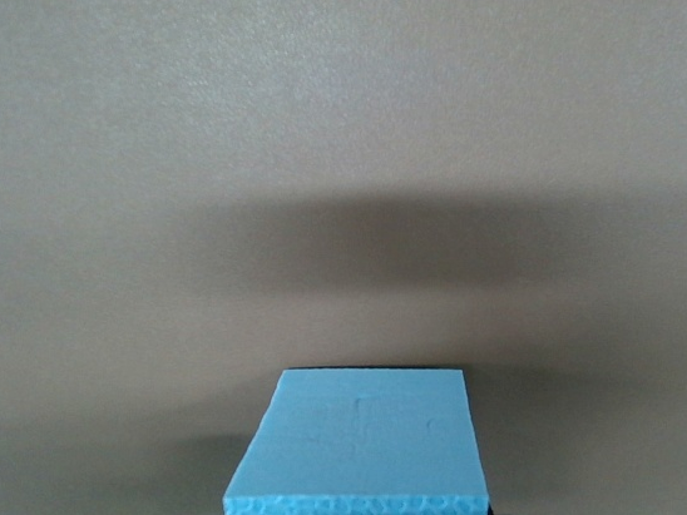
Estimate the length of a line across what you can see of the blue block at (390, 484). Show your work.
Real size ≈ 5.9 cm
Edges: (230, 484), (484, 484)
Size in pixels = 484 − 230 = 254 px
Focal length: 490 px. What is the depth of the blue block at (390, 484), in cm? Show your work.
Depth = focal length × real size ÷ size in pixels = 490 × 5.9 ÷ 254 = 11.4 cm
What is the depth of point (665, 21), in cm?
13.1
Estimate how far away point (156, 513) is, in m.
0.181
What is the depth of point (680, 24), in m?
0.131
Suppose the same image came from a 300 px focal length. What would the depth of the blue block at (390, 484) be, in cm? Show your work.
Depth = focal length × real size ÷ size in pixels = 300 × 5.9 ÷ 254 = 7.0 cm
